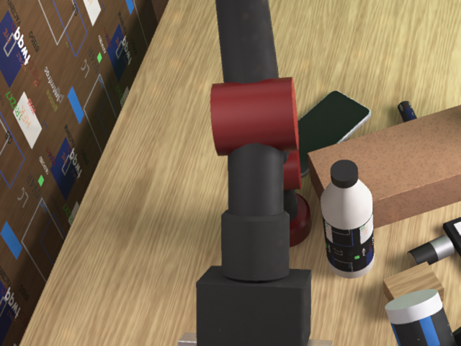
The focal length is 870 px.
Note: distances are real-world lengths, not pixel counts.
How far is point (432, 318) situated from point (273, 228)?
0.312 meters

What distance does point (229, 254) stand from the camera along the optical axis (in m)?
0.634

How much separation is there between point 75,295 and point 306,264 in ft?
0.967

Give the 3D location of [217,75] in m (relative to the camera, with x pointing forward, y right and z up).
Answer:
(1.312, -0.019, 0.147)

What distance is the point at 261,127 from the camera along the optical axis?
612mm

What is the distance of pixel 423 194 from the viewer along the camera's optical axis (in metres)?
1.072

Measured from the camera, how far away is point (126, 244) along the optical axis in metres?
1.143

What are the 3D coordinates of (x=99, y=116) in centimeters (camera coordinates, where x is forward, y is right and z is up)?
(138.9, -20.9, 9.0)

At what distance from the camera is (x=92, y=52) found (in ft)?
4.391

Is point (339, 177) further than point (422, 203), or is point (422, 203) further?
point (422, 203)

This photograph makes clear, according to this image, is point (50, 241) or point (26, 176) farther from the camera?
point (50, 241)

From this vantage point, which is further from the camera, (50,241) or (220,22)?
(50,241)

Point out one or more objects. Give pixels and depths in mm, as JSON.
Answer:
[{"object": "phone", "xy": [328, 125], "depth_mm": 1208}, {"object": "bottle", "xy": [348, 222], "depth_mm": 968}]

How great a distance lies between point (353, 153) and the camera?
110.4 centimetres

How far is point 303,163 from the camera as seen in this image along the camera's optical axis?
1.173 m

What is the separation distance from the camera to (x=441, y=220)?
1094 mm

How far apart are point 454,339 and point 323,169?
0.282m

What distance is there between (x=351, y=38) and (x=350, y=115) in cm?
16.4
